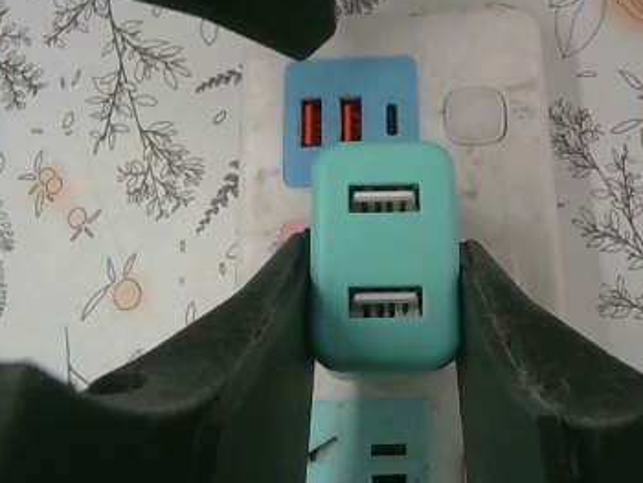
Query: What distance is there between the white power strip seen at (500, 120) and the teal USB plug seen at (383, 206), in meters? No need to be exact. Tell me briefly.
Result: Around 0.06 metres, point to point.
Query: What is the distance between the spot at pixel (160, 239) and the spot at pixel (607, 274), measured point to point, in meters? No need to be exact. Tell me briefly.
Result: Roughly 0.13 metres.
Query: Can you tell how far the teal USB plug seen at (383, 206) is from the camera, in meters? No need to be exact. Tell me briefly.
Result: Around 0.13 metres.
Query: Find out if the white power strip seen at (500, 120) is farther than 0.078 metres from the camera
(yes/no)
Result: Yes.
